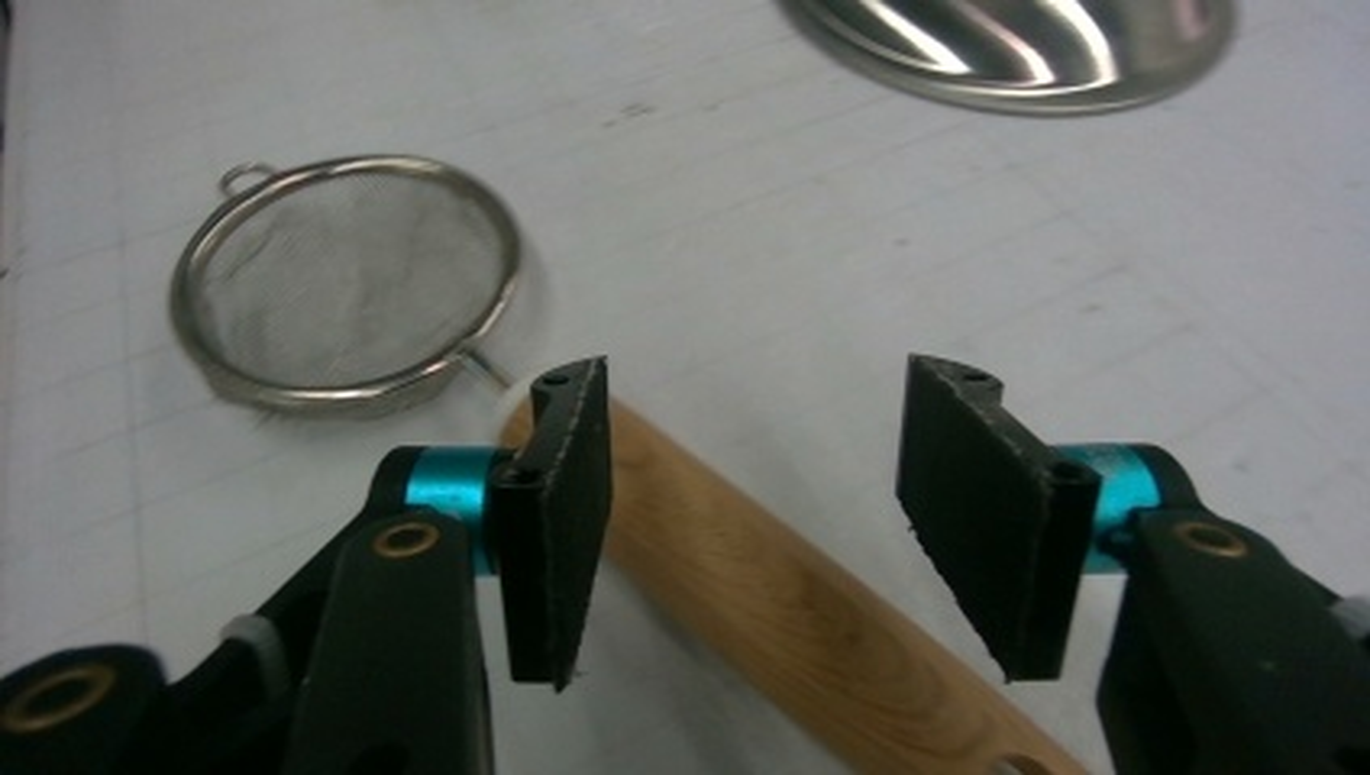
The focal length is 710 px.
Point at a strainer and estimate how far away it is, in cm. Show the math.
Position in the image: (344, 276)
Edge pixels: (172, 285), (512, 285)
Size in the image = 512 - 172 = 340 px
Physical size ~ 7.9 cm
Distance = focal length * physical size / size in the image = 710 * 7.9 / 340 = 16.5 cm
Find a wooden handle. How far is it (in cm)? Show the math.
Position in the image: (844, 663)
Edge pixels: (765, 692), (854, 581)
Size in the image = sqrt((854 - 765)**2 + (692 - 581)**2) = 142 px
Physical size ~ 2.3 cm
Distance = focal length * physical size / size in the image = 710 * 2.3 / 142 = 11.5 cm
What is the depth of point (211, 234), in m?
0.174
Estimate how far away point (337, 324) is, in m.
0.159
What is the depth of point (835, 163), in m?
0.187
